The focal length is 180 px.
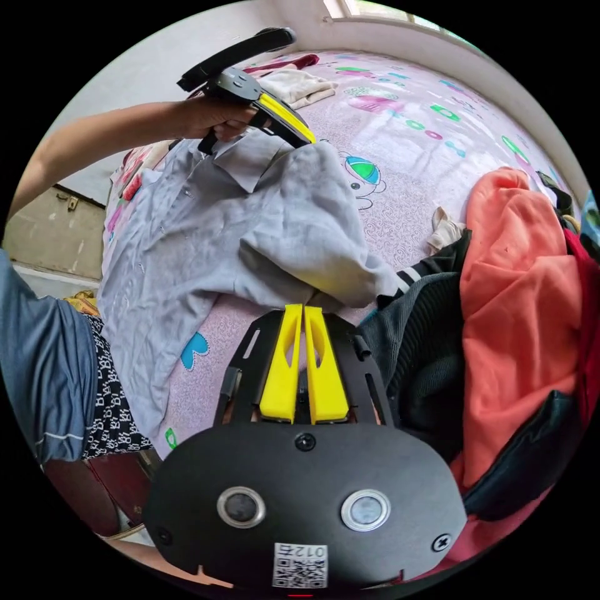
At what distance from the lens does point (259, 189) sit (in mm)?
251

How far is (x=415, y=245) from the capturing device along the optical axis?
201mm

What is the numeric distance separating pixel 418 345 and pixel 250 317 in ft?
0.72

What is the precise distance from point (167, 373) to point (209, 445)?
32.4cm

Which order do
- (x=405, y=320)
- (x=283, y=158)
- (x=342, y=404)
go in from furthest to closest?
(x=283, y=158) → (x=405, y=320) → (x=342, y=404)

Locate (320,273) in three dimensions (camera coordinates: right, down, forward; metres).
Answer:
(0.020, -0.034, 0.186)

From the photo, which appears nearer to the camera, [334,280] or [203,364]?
[334,280]

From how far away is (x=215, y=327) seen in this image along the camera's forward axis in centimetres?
25.6

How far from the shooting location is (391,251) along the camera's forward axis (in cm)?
20.8

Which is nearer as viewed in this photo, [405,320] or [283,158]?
[405,320]

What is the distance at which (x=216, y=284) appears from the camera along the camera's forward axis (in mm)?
232

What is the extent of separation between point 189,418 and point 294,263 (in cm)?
33.6

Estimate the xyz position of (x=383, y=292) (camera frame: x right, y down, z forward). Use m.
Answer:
(0.086, -0.013, 0.173)

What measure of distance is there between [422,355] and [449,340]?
0.116 feet

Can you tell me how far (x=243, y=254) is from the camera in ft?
0.77

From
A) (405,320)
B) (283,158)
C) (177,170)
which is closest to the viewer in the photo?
(405,320)

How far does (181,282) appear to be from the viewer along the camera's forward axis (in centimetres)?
26.3

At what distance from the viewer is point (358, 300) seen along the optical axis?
19.1 cm

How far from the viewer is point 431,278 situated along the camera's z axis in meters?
0.17

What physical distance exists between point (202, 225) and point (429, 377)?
386 mm

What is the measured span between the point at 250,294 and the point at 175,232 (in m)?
0.23

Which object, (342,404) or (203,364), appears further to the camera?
(203,364)

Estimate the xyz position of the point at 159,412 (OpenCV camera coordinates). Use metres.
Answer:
(-0.311, 0.235, 0.263)
